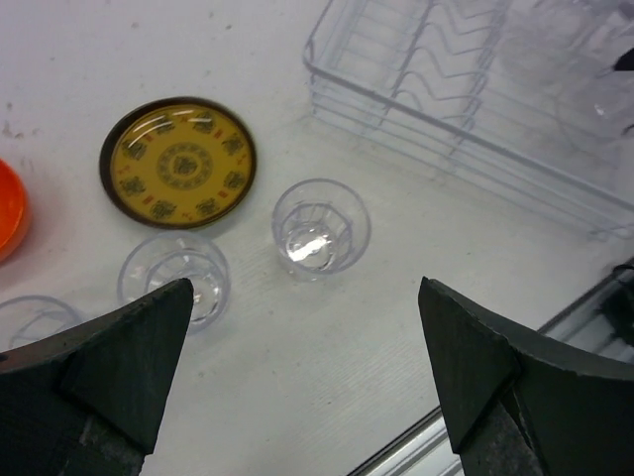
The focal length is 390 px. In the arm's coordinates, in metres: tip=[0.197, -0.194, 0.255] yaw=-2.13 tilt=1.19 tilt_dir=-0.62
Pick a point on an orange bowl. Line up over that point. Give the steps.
Orange bowl: at (14, 200)
Spot straight below the gripper: (279, 349)
Gap right in the image ≈ -0.244 m
Gap up in the image ≈ 0.124 m
Image right, in the arm's axes = (cos(yaw), sin(yaw)) = (cos(-2.13), sin(-2.13)) = (-0.531, -0.848)
Image up, in the arm's axes = (-sin(yaw), cos(yaw)) = (0.848, -0.531)
Move = gap right × image right + gap up × image up = -0.244 × (-0.531, -0.848) + 0.124 × (0.848, -0.531) = (0.235, 0.141) m
Target = tip + move = (0.197, -0.194) + (0.235, 0.141) = (0.432, -0.053) m
Distance to move = √(0.235² + 0.141²) = 0.274 m
Lined up before the move (within 0.02 m)? 0.274 ≥ 0.02, so no
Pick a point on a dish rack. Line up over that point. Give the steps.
Dish rack: at (428, 78)
Spot straight below the gripper: (279, 349)
Gap right in the image ≈ 0.176 m
Gap up in the image ≈ 0.330 m
Image right, in the arm's axes = (cos(yaw), sin(yaw)) = (cos(-2.13), sin(-2.13)) = (-0.531, -0.848)
Image up, in the arm's axes = (-sin(yaw), cos(yaw)) = (0.848, -0.531)
Move = gap right × image right + gap up × image up = 0.176 × (-0.531, -0.848) + 0.330 × (0.848, -0.531) = (0.186, -0.324) m
Target = tip + move = (0.197, -0.194) + (0.186, -0.324) = (0.383, -0.518) m
Distance to move = √(0.186² + (-0.324)²) = 0.374 m
Lined up before the move (within 0.02 m)? 0.374 ≥ 0.02, so no
